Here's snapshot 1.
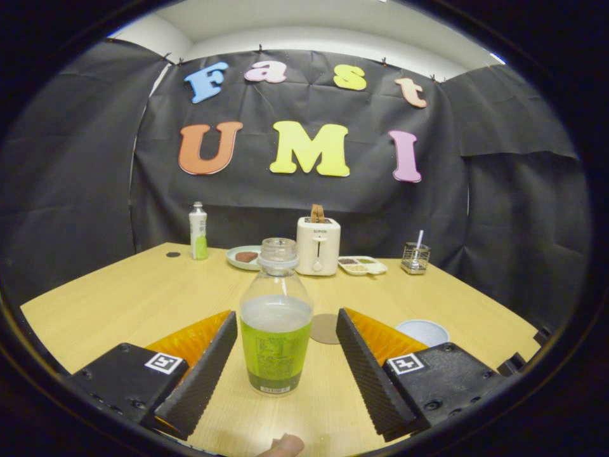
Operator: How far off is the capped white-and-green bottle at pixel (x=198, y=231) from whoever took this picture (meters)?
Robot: 0.593m
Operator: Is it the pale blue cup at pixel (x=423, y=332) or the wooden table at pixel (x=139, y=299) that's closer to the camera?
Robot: the pale blue cup
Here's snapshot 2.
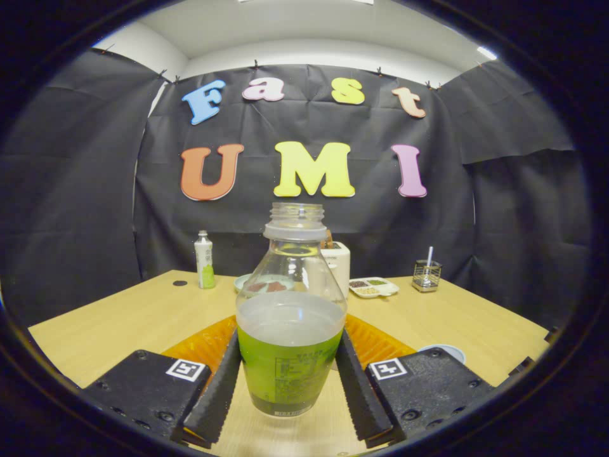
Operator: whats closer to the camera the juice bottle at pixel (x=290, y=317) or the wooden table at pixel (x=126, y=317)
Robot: the juice bottle
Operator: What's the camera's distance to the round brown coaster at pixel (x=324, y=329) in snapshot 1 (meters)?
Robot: 0.313m
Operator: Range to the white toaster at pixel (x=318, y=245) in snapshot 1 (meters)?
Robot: 0.554m
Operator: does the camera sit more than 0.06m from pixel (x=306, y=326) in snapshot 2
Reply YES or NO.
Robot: YES
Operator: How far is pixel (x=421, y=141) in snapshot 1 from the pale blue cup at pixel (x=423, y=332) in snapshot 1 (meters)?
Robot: 1.023m
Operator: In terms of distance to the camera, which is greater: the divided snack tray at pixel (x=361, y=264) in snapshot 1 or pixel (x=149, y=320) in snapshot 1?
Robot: the divided snack tray at pixel (x=361, y=264) in snapshot 1
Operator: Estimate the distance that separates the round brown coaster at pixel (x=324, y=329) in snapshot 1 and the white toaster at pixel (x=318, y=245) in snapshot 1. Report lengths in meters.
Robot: 0.282m
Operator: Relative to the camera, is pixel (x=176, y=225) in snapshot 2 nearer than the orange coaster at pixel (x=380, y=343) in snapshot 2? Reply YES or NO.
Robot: NO
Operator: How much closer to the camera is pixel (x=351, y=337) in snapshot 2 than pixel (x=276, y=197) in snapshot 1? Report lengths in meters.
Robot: 0.715m
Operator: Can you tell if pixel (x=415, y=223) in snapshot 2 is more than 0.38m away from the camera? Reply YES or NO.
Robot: YES
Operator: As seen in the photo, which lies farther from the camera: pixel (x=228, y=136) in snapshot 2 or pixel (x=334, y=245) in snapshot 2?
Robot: pixel (x=228, y=136) in snapshot 2
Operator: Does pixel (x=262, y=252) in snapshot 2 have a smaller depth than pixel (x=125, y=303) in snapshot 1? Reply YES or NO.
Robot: NO
